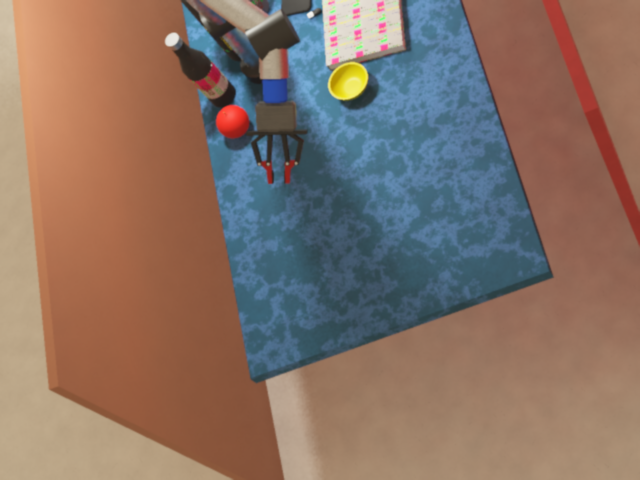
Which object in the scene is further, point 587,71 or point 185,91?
point 185,91

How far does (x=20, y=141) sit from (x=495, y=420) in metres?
1.838

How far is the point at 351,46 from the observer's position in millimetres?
2483

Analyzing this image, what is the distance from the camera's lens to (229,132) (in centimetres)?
248.9

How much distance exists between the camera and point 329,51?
250.0 cm

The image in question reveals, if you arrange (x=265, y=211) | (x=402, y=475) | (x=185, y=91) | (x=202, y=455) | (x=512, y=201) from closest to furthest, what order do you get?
(x=512, y=201)
(x=265, y=211)
(x=202, y=455)
(x=402, y=475)
(x=185, y=91)

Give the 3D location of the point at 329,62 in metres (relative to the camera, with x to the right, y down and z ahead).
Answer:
(0.020, -0.370, 2.489)

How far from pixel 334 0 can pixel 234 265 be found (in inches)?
24.16

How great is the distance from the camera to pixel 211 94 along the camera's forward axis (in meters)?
2.532

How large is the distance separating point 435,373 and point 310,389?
0.336 m

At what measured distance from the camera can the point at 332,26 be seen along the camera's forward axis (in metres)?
2.523

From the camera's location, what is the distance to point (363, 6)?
2.512m

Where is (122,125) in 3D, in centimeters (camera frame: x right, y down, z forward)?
(-47.0, -27.2, 284.2)

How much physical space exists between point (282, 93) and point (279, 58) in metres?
0.059

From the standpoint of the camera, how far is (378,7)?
2.496 meters

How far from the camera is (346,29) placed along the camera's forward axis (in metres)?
2.506

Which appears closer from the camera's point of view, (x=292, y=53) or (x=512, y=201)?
(x=512, y=201)

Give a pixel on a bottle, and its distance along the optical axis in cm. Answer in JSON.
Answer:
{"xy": [202, 72], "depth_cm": 246.6}
